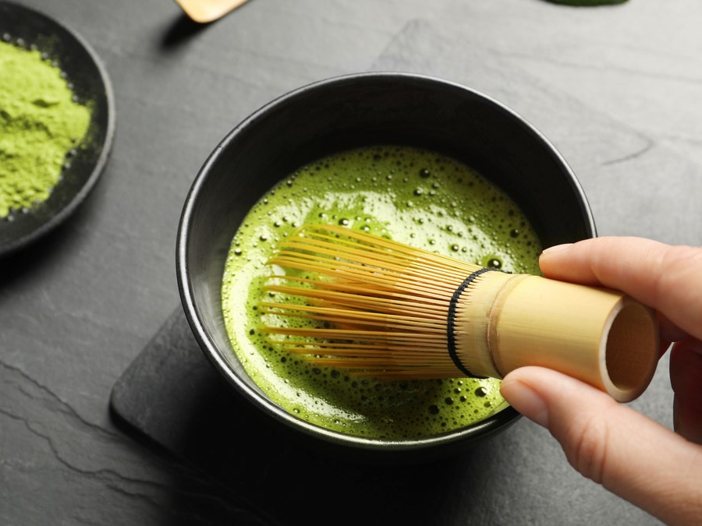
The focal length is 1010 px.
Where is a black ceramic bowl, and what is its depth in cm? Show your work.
Location: (348, 129)
Edge pixels: (179, 280), (530, 126)
Apparent size = √((530 - 179)² + (280 - 126)²) = 383 px
Physical size ≈ 11.9 cm
Depth = focal length × physical size / apparent size = 1010 × 11.9 / 383 = 31.4 cm
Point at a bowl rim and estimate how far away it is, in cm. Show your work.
Location: (252, 389)
Edge pixels: (331, 442), (359, 74)
Apparent size = √((359 - 331)² + (442 - 74)²) = 369 px
Physical size ≈ 9.8 cm
Depth = focal length × physical size / apparent size = 1010 × 9.8 / 369 = 26.8 cm
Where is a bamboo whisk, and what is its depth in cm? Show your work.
Location: (449, 315)
Edge pixels: (264, 287), (657, 348)
Apparent size = √((657 - 264)² + (348 - 287)²) = 398 px
Physical size ≈ 11.0 cm
Depth = focal length × physical size / apparent size = 1010 × 11.0 / 398 = 27.9 cm
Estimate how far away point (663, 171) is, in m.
0.38
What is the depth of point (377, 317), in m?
0.29
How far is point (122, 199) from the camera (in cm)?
39.4
